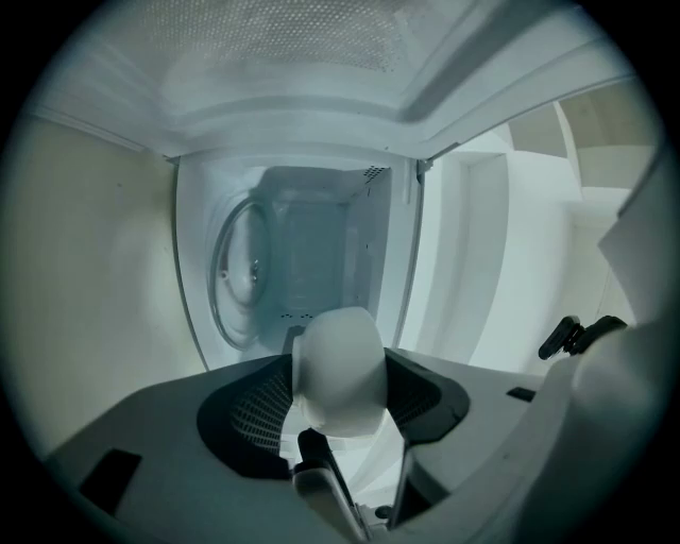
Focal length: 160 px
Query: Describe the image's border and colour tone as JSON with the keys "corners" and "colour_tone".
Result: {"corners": "black", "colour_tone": "cool, slightly greenish"}
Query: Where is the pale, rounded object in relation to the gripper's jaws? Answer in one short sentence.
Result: The pale, rounded object is between the gripper's two dark jaws.
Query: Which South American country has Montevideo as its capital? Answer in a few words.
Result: Uruguay
Query: Depth estimate for point (327, 268), please. In inches, please. Reply in plain English.
Result: Maybe 15.9 in.
Query: Say the depth of point (196, 259). In inches, please. Reply in plain English.
Result: I'd say 4.8 in.
Query: Need depth of the turntable located at (243, 275) from the camera. In inches, please. Reply in plain English.
Result: The depth is 8.5 in.
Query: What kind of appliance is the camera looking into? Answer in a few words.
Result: An open microwave oven
